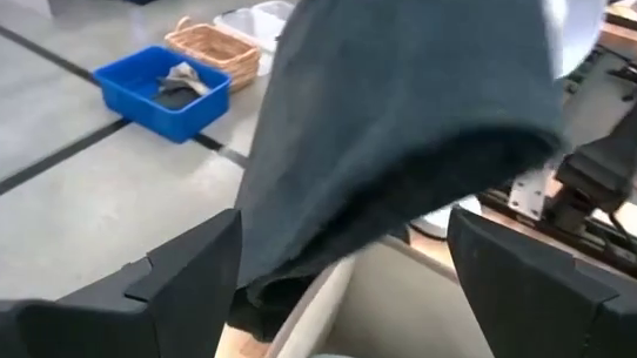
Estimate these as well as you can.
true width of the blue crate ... 0.61 m
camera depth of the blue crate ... 2.05 m
